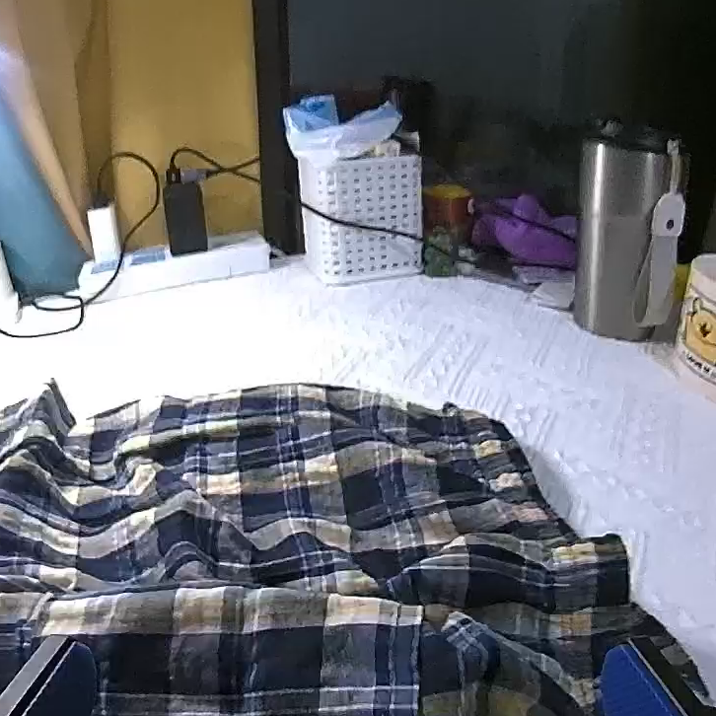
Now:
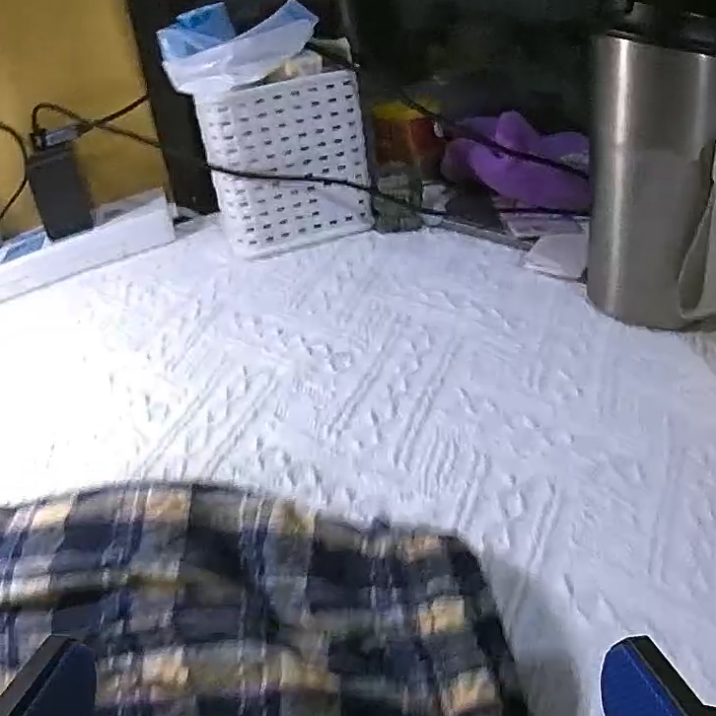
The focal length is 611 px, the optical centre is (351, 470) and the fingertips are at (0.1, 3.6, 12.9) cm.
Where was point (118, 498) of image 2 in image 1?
[277, 389]
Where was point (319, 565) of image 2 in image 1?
[412, 423]
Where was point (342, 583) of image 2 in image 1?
[427, 431]
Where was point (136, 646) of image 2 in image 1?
[300, 455]
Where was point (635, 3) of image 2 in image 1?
[608, 121]
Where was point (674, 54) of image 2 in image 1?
[632, 153]
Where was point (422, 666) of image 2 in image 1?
[478, 471]
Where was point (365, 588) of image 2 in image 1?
[441, 435]
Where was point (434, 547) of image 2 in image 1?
[481, 418]
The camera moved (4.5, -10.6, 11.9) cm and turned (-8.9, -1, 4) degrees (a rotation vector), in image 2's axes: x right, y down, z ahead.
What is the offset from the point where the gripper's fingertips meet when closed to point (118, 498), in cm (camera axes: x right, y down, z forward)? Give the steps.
Same point in image 1: (277, 389)
Lens distortion: small
Corrected for the turn = (277, 389) rotated by (8.9, 1, -4) degrees = (277, 295)
Shift in y = 295 - 498 = -203 px
Pixels from centre = 295 - 470 = -175 px
Depth = (focal length × move down - pixels from centre × move ahead) / shift = (611 × (-10.6) - (-175) × 11.9) / (-203) = (-6476.6 - (-2082.5)) / (-203) = -4394.1 / (-203) = 21.6 cm
Right of the camera ≈ -8.7 cm
Down from the camera ≈ 1.0 cm
Offset = (right, down, depth) - fingertips = (-8.7, 1.0, 21.6) - (0.1, 3.6, 12.9) = (-8.8, -2.6, 8.7) cm
Would the fingertips close on that exact spot? no
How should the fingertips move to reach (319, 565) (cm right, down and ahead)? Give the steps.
Same point in image 1: (412, 423)
Lens distortion: small
Corrected for the turn = (412, 423) rotated by (8.9, 1, -4) degrees = (418, 321)
Shift in y = 321 - 565 = -244 px
Pixels from centre = 321 - 470 = -149 px
Depth = (focal length × move down - pixels from centre × move ahead) / shift = (611 × (-10.6) - (-149) × 11.9) / (-244) = (-6476.6 - (-1773.1)) / (-244) = -4703.5 / (-244) = 19.3 cm
Right of the camera = (x - centre x) × depth / focal length = (319 - 351) × 19.3 / 611 = -1.0 cm
Down from the camera = (y - centre y) × depth / focal length = (565 - 470) × 19.3 / 611 = 3.0 cm
Offset = (right, down, depth) - fingertips = (-1.0, 3.0, 19.3) - (0.1, 3.6, 12.9) = (-1.1, -0.6, 6.4) cm
Would the fingertips close on that exact spot? no
